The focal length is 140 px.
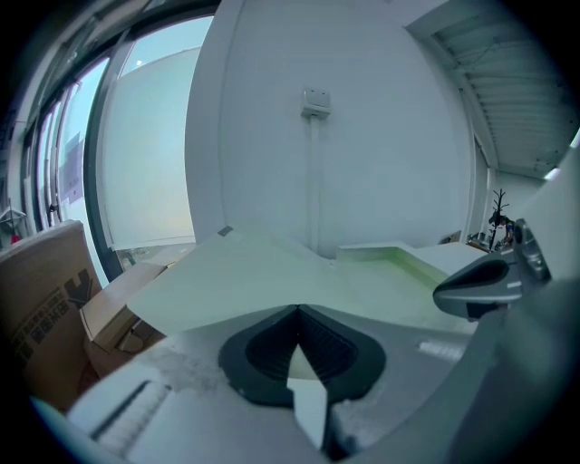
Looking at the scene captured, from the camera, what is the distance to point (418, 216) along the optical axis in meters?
0.573

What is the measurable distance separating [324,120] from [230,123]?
286mm

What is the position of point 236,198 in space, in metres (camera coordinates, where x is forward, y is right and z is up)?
(0.362, -0.162, 0.103)

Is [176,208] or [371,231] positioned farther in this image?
[176,208]

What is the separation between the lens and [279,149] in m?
0.352

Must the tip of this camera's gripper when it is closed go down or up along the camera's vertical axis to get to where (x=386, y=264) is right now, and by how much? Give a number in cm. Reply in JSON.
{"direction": "down", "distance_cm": 3.4}

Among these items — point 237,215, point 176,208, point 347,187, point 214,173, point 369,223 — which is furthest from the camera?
point 176,208

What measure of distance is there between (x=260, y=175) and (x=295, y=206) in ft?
0.451

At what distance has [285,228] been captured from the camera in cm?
42.2

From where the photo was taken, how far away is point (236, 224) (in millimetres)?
382

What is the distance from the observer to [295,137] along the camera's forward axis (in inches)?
13.84

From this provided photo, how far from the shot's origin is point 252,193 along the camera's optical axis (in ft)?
1.212

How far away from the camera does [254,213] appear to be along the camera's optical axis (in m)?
0.386

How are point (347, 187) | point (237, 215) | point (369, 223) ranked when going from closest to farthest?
point (237, 215), point (347, 187), point (369, 223)

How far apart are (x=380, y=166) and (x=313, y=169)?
11.21 inches

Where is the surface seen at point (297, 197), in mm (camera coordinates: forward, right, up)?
(404, 13, 116)

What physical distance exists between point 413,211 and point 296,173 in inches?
24.52

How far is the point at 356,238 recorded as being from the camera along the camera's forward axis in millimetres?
499

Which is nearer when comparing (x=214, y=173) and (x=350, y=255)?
(x=214, y=173)

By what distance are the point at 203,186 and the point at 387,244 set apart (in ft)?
1.850

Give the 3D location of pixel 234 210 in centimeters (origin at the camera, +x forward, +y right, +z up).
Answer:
(37.0, -17.0, 7.1)

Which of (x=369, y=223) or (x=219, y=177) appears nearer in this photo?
(x=219, y=177)

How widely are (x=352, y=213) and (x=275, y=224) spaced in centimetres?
27.4

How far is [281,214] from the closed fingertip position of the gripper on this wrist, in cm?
32.2

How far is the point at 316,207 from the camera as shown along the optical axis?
42.5 cm

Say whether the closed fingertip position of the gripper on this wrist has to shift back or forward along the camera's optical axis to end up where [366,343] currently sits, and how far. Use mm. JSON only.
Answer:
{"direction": "back", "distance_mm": 58}

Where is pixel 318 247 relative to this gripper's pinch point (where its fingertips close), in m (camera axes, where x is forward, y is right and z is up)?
(0.359, 0.079, 0.010)
